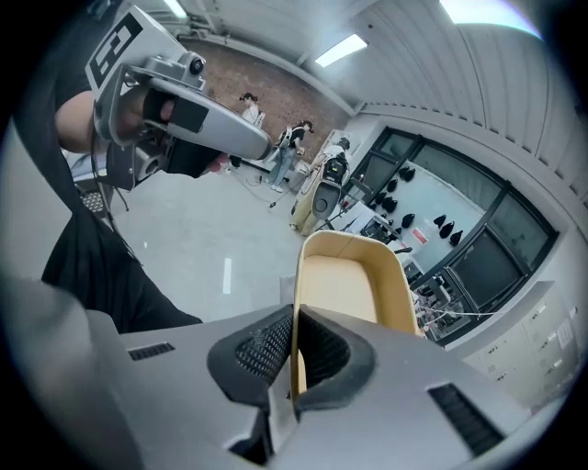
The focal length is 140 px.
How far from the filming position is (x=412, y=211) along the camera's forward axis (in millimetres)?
2181

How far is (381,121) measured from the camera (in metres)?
2.724

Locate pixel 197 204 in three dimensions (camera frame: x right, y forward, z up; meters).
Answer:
(-1.467, 1.792, 0.484)

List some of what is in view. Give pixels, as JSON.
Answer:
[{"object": "container", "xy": [354, 285]}]

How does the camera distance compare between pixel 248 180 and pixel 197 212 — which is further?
pixel 248 180

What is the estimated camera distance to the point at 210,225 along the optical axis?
1669mm

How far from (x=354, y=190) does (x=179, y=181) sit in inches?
163.10

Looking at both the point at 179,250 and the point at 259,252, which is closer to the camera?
the point at 179,250

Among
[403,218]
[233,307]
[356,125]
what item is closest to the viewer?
[233,307]

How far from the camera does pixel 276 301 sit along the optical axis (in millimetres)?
1376

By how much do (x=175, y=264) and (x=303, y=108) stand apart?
5.011m

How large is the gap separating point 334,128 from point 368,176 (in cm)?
216.6

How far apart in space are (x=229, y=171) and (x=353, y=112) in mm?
4184

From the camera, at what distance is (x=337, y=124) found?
3.806 m

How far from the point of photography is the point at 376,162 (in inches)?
124.50

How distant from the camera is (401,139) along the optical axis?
254.6 centimetres

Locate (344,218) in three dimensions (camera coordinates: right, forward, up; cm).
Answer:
(83.4, 234.6, 32.7)

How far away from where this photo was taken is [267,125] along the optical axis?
3.506 metres
